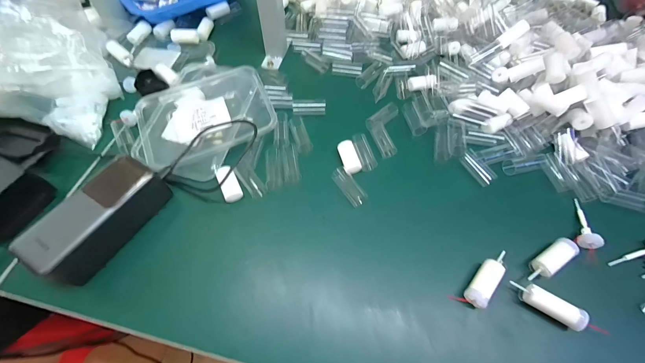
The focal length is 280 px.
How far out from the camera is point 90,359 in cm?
79.5

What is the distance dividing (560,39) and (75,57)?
2.267ft

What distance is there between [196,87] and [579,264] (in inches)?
20.71

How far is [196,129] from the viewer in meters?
0.36

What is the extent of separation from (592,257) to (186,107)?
1.721ft

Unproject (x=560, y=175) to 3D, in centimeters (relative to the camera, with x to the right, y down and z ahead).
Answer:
(30.5, -0.7, 35.6)

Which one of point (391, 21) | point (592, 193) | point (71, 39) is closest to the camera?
point (592, 193)

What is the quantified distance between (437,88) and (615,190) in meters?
0.26

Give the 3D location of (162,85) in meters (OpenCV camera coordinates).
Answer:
(-0.247, -0.148, 0.428)

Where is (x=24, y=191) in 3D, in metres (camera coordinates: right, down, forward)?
(-0.328, 0.011, 0.305)

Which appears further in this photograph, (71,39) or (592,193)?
(71,39)

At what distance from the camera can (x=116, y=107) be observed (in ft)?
1.35

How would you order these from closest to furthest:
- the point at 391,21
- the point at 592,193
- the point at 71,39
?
the point at 592,193 < the point at 71,39 < the point at 391,21

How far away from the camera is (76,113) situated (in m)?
0.38

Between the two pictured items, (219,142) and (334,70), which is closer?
(219,142)

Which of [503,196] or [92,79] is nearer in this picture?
[503,196]

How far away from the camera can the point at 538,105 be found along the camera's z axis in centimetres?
38.2

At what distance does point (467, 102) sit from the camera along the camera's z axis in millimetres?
397

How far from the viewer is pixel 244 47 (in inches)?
21.79

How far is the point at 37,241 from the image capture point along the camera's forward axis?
10.13 inches

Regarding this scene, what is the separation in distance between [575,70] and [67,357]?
125.8 centimetres

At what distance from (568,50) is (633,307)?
32.8cm

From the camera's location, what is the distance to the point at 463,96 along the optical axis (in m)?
0.40
